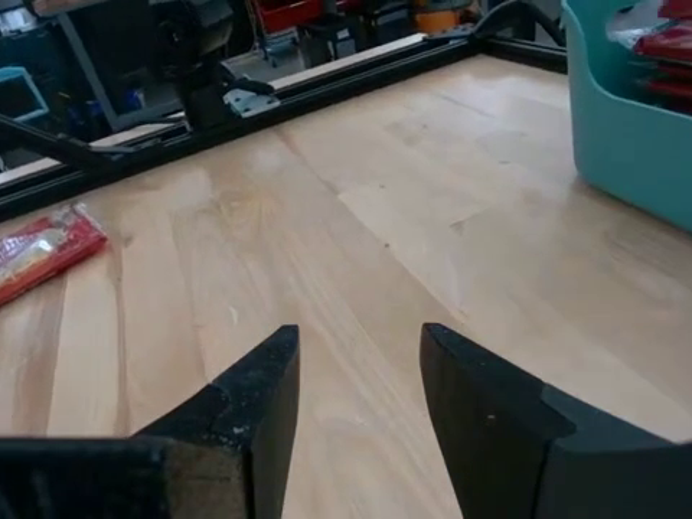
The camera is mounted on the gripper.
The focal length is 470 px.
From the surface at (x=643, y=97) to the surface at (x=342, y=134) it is 26.2 cm.
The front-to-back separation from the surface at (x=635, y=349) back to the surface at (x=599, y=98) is 5.7 cm.
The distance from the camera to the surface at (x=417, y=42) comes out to 64.8 cm.
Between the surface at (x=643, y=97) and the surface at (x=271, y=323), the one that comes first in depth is the surface at (x=271, y=323).
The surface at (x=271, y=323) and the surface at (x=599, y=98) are 23.6 cm apart.
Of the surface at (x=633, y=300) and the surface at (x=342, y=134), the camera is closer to the surface at (x=633, y=300).
